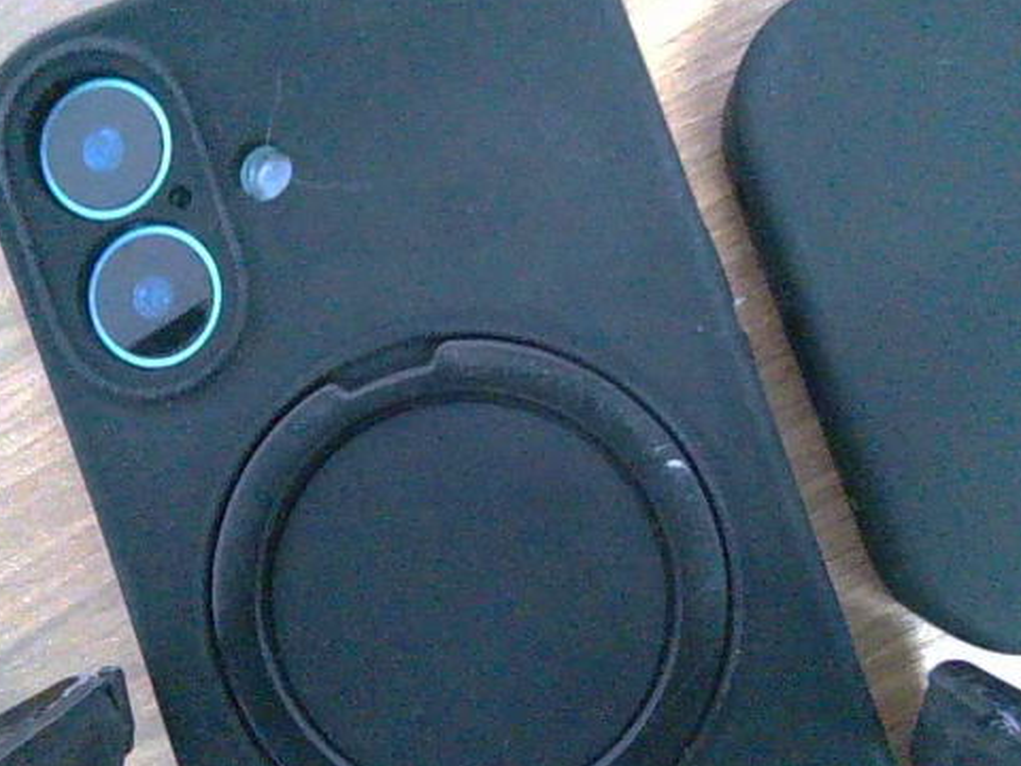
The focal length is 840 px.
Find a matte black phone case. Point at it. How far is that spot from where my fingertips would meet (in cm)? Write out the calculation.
Where the fingertips would meet: at (514, 725), depth ≈ 9.5 cm
Matte black phone case: at (475, 384), depth ≈ 9.1 cm
Ahead = object depth - fingertip depth = 9.1 - 9.5 = -0.4 cm
Right of the fingertips ≈ -0.4 cm
Down from the fingertips ≈ -3.9 cm
Straight-line distance = √(ahead² + right² + down²) = √((-0.4)² + (-0.4)² + (-3.9)²) = 3.9 cm
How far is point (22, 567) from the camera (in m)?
0.10
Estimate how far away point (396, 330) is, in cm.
9.2
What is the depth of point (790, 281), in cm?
8.9
